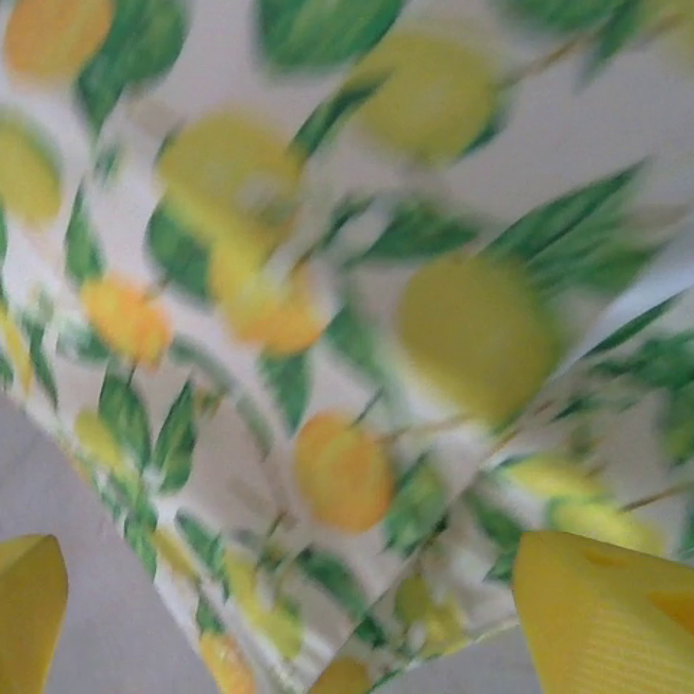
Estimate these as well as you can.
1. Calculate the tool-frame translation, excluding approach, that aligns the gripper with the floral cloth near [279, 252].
left by 0.1 inches, up by 1.8 inches
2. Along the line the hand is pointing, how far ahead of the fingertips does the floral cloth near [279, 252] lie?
0.8 inches
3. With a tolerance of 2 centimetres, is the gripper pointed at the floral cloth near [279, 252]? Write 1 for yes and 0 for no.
0
